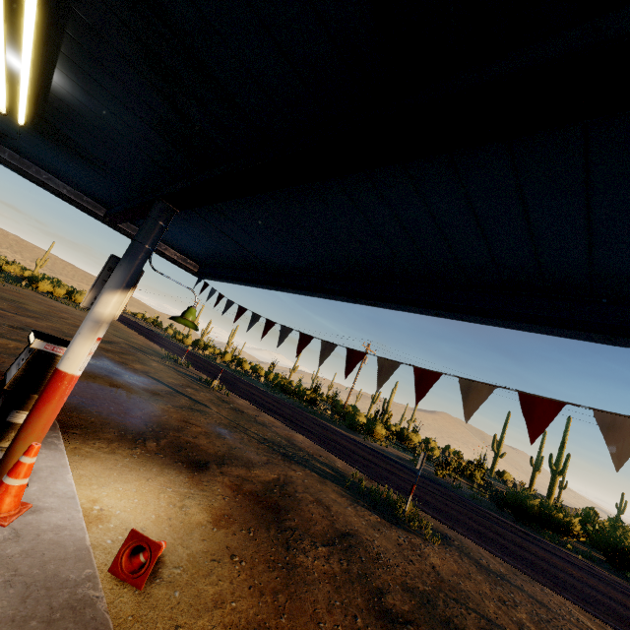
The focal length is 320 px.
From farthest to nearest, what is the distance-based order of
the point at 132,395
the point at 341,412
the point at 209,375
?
the point at 341,412
the point at 209,375
the point at 132,395

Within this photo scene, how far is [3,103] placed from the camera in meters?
3.54

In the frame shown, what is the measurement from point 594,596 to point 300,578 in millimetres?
9788

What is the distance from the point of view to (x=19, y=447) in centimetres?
369

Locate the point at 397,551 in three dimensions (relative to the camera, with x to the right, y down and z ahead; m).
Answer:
(1.70, 4.91, 6.53)

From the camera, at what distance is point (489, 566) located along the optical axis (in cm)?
769

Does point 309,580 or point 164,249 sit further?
point 164,249

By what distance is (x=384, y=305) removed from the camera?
430 cm

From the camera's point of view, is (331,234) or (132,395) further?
(132,395)

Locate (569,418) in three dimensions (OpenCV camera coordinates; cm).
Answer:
(2893, 1181, 3581)

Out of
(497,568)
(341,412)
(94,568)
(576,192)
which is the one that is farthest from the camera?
(341,412)

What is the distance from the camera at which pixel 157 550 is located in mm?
3385

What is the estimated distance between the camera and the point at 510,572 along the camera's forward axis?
312 inches

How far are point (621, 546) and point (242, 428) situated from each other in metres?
18.5

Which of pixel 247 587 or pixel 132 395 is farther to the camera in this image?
pixel 132 395

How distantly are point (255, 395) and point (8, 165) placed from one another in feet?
62.3

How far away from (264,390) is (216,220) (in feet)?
92.6

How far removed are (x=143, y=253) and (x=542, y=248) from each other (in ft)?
14.7

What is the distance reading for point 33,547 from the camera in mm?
3010

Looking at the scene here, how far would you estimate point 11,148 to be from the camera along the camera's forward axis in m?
5.71

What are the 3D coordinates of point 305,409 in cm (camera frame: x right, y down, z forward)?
(-87, 875, 2931)

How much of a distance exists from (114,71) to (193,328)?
3132 millimetres

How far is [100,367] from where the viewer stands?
38.8 feet
